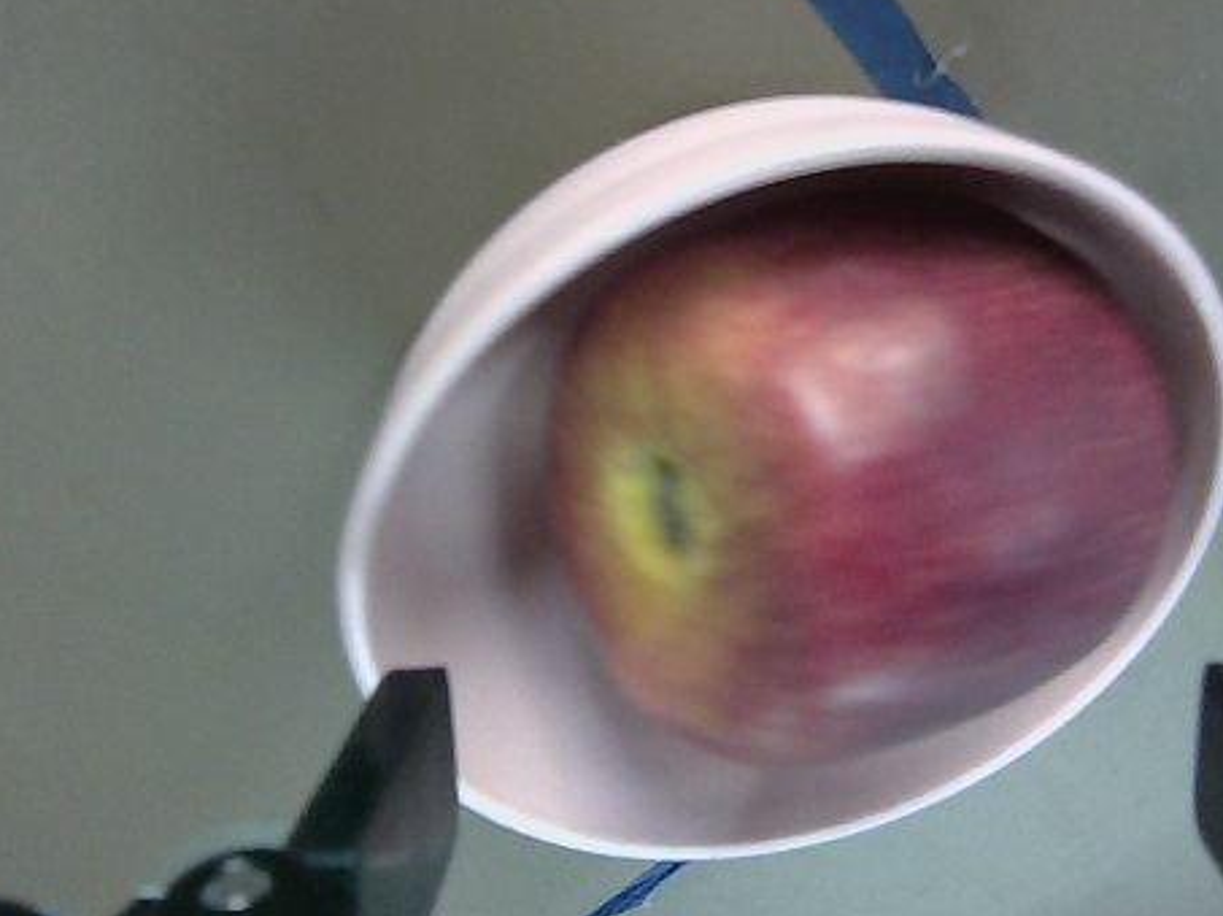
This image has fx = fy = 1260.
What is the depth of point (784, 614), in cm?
15.3
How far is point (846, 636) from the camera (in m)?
0.154
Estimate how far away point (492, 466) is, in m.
0.200
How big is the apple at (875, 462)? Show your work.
Actual size ≈ 8.4 cm
Endpoints: (563, 549), (1164, 382)
Apparent size = sqrt((1164 - 563)^2 + (549 - 382)^2) = 624 px
